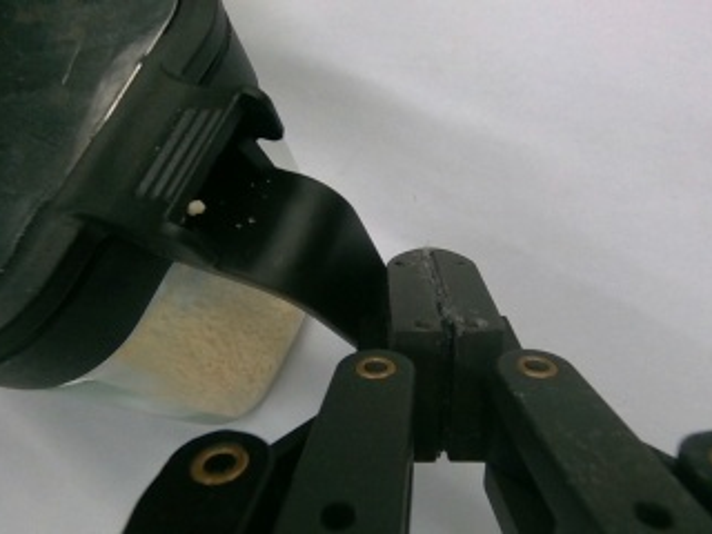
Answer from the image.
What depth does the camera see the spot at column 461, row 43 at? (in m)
About 0.181 m
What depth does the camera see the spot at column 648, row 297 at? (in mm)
About 130 mm
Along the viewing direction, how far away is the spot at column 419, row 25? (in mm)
About 189 mm
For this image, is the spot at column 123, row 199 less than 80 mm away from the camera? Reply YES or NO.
YES
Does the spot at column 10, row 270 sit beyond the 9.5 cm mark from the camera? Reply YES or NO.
NO
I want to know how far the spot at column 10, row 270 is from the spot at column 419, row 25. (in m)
About 0.168 m
